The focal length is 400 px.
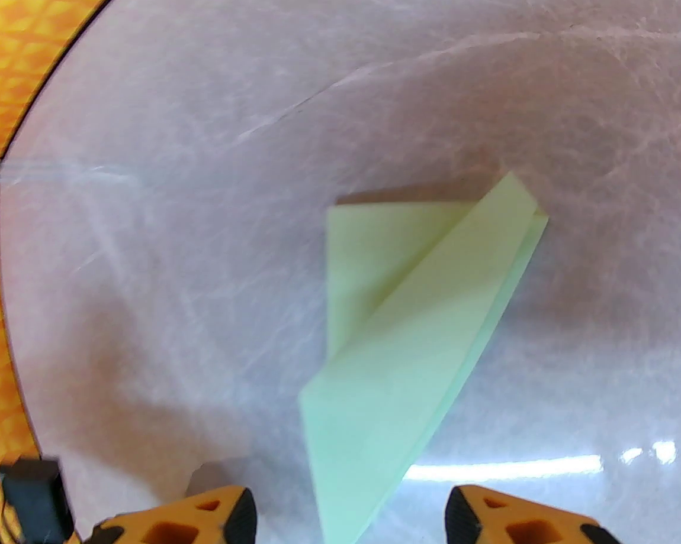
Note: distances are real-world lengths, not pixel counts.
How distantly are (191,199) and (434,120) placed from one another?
134 millimetres

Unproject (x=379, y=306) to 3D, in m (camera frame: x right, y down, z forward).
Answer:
(0.015, 0.013, 0.149)

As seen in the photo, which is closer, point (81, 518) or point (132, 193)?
point (132, 193)

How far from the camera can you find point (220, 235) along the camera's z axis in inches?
7.57

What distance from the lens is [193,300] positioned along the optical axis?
20.5cm

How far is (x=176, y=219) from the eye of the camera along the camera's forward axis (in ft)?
0.687

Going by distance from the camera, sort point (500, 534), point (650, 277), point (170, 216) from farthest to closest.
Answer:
1. point (170, 216)
2. point (650, 277)
3. point (500, 534)

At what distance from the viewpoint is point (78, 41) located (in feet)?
0.964

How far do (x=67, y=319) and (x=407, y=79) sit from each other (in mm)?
346

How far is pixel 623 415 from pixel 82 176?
1.259 ft

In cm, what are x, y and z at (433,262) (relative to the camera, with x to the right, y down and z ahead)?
(3.2, -0.3, 13.7)

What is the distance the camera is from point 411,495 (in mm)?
145

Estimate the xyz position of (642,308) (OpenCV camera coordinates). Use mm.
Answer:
(101, 10, 103)

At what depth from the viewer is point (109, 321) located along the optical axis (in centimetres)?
25.9

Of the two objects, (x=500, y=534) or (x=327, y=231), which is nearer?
(x=500, y=534)

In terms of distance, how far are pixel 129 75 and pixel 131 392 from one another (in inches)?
9.37

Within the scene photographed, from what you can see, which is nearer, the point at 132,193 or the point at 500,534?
the point at 500,534

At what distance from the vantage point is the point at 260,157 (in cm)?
17.8

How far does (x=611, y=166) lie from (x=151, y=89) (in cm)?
26.2

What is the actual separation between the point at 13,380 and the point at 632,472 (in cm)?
73.9

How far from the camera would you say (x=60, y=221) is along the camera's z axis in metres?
0.300

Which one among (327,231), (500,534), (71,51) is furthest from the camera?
(71,51)

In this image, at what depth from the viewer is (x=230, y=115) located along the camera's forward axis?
187 mm
